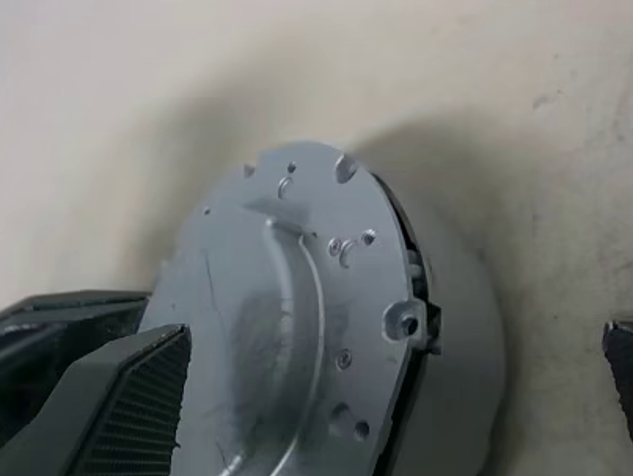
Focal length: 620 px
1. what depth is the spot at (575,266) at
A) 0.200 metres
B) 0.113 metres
B
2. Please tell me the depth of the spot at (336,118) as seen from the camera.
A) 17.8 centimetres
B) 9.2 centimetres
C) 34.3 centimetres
A
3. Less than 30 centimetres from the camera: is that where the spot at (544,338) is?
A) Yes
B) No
A
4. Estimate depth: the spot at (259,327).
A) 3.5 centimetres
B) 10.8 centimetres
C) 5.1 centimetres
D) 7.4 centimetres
B
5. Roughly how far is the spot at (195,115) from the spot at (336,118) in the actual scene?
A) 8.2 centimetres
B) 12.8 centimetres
A
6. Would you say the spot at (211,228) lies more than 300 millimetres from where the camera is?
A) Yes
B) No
B
